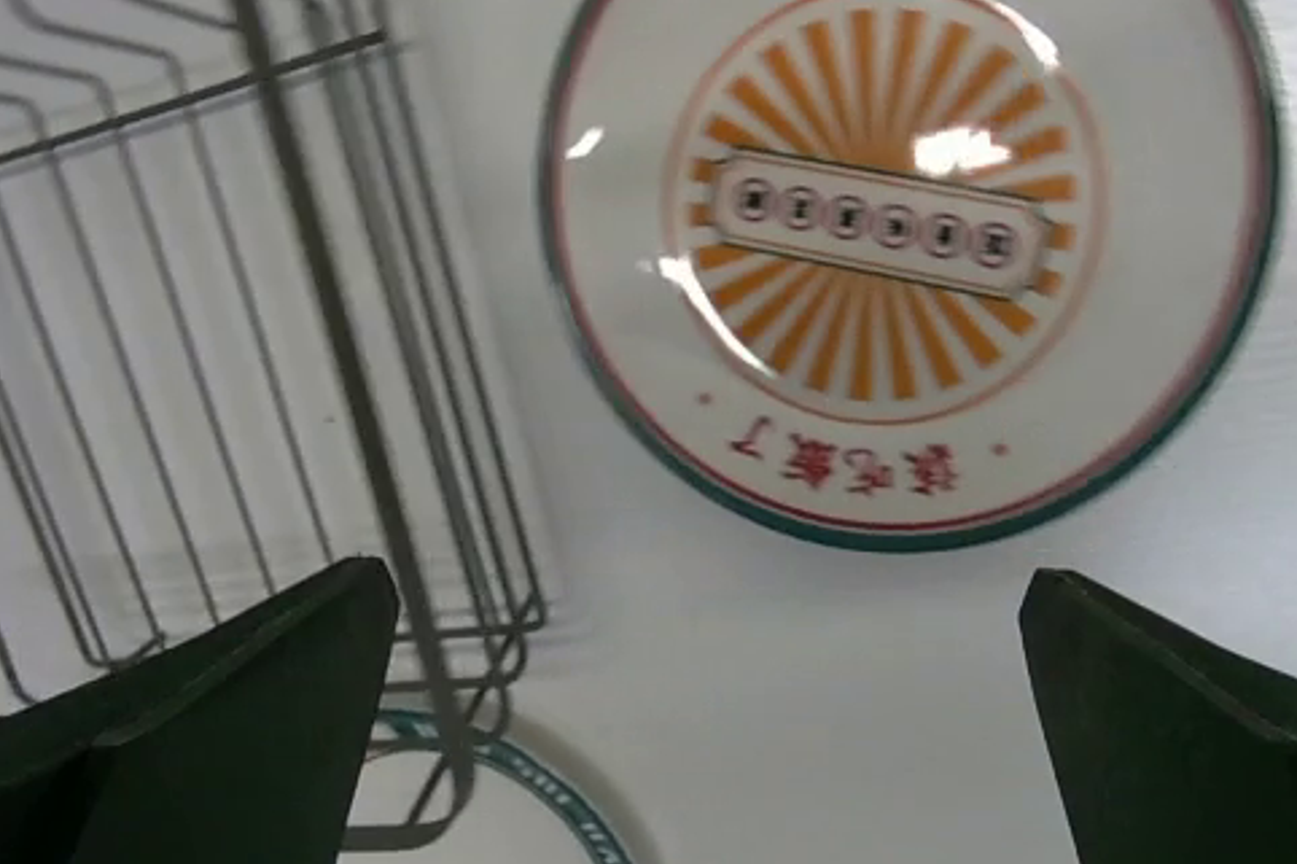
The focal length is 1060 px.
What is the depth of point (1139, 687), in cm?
10.9
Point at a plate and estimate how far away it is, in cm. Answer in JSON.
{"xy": [910, 152], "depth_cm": 29.3}
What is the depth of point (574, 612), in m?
0.365
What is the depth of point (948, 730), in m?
0.339
